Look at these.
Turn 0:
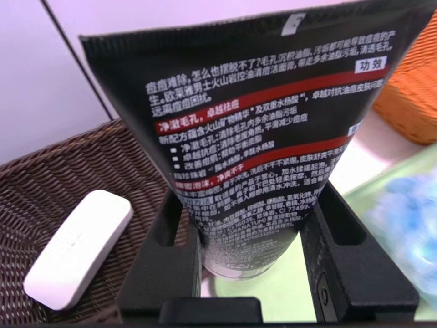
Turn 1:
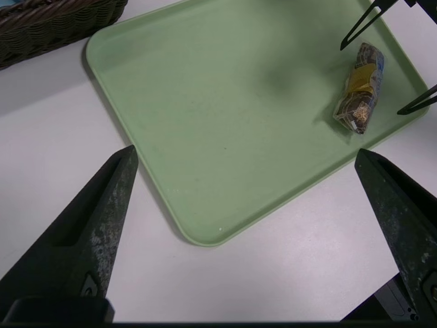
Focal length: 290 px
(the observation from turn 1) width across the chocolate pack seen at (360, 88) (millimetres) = 42
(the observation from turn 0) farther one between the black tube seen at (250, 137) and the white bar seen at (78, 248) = white bar
